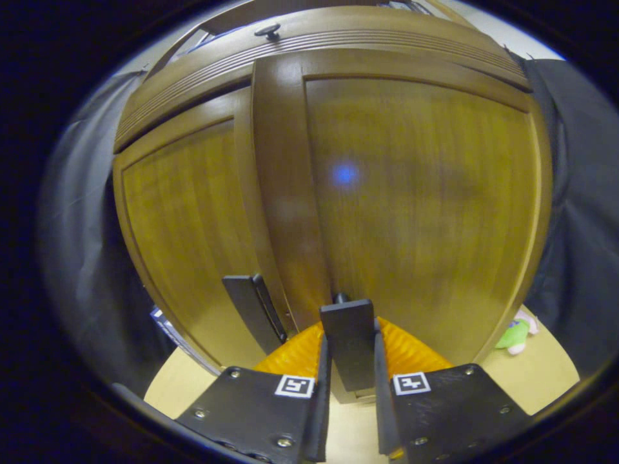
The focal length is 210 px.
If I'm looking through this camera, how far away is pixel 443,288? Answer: That's 11.2 centimetres.
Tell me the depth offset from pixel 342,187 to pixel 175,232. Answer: 3.5 centimetres, approximately.
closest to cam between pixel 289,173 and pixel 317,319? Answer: Going with pixel 289,173.
